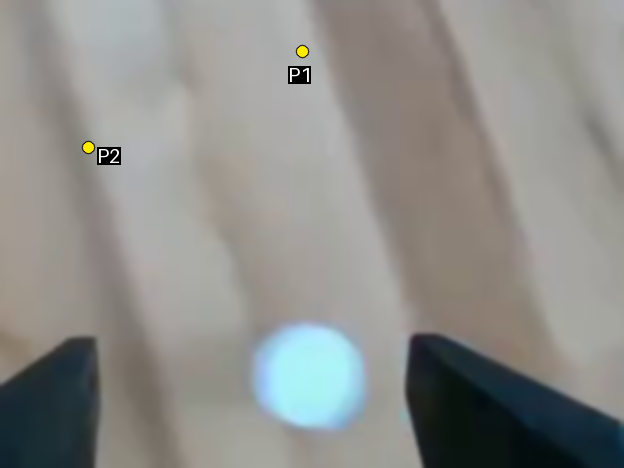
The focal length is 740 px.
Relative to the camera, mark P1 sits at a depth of 0.26 m.
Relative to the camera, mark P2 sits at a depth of 0.26 m.
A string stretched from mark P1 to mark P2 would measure 0.08 m.
